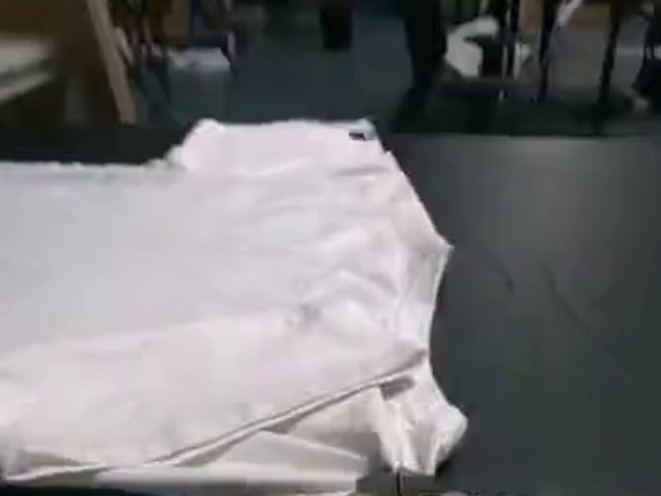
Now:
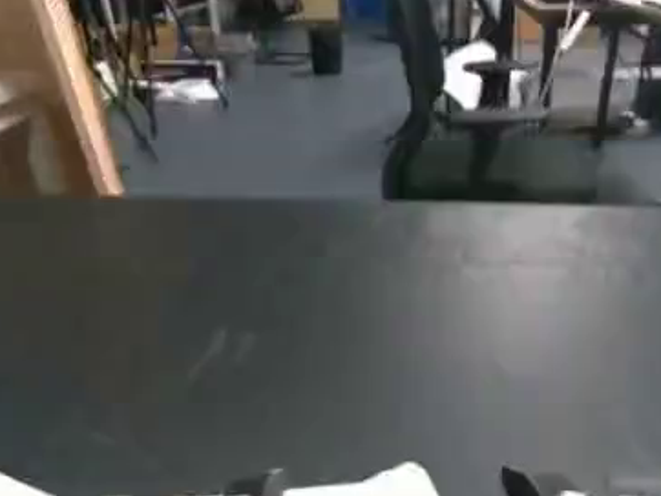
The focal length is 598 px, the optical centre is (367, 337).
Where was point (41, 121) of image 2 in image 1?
[76, 78]
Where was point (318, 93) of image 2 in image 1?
[328, 67]
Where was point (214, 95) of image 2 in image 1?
[225, 65]
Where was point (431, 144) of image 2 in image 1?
[432, 113]
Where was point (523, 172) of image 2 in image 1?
hidden
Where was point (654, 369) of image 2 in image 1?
[554, 233]
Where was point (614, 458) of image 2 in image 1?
[512, 276]
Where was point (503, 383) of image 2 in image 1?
[446, 239]
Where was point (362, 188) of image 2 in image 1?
hidden
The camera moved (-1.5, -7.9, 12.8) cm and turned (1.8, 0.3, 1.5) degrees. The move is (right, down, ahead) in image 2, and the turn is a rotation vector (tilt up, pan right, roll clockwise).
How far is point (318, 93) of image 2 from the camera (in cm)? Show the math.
Same point in image 1: (328, 67)
Lens distortion: small
Corrected for the turn = (328, 67) rotated by (-1.8, -0.3, -1.5) degrees = (319, 90)
Parallax in y = 90 - 93 = -3 px, too small to triangulate
Depth ≈ 438.5 cm
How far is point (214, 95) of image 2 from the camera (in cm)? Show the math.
Same point in image 1: (225, 65)
Lens distortion: small
Corrected for the turn = (225, 65) rotated by (-1.8, -0.3, -1.5) degrees = (217, 91)
Parallax in y = 91 - 95 = -4 px, too small to triangulate
Depth ≈ 423.0 cm
